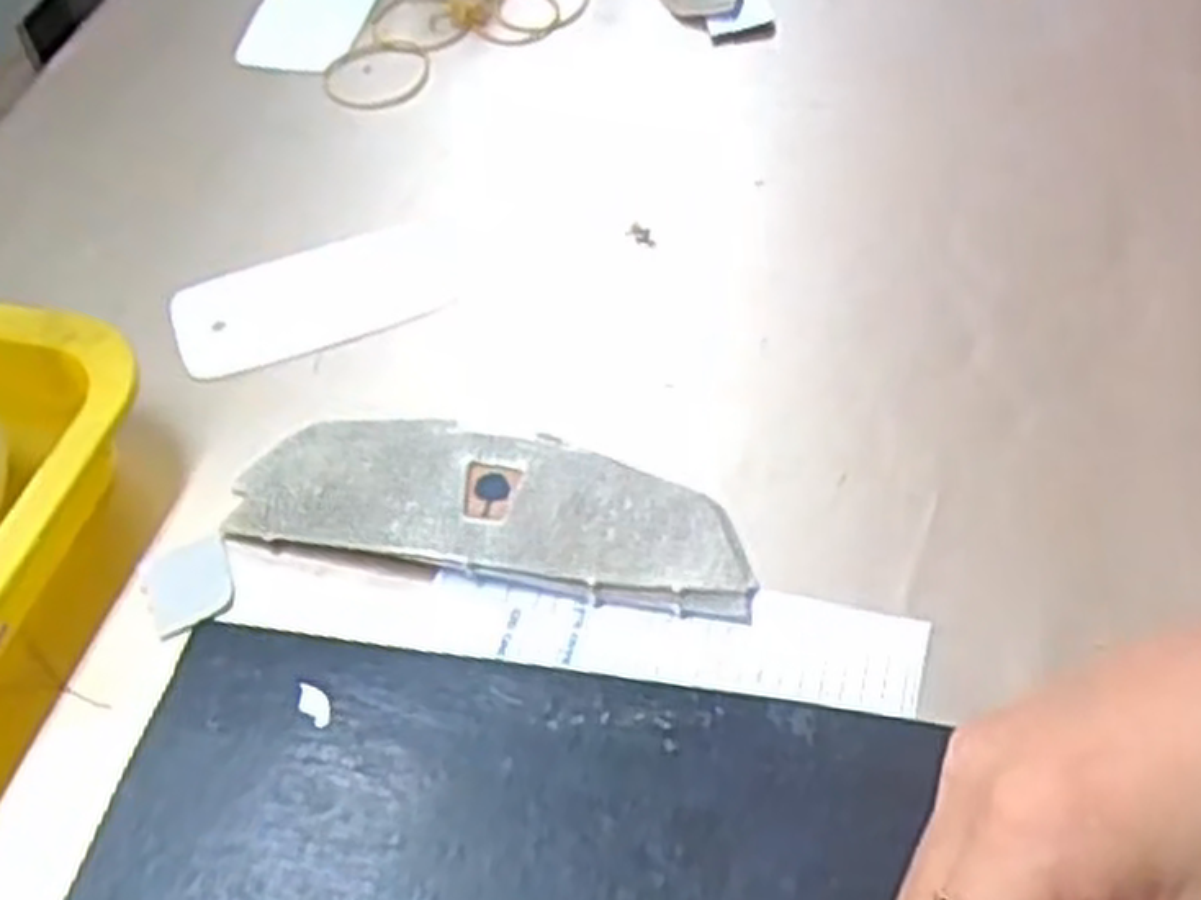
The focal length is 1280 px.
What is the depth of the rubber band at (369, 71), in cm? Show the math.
Opposite edges: (321, 80), (431, 70)
True size ≈ 5.0 cm
Size in the image = √((431 - 321)² + (80 - 70)²) = 110 px
Distance = focal length · true size / size in the image = 1280 · 5.0 / 110 = 58.2 cm
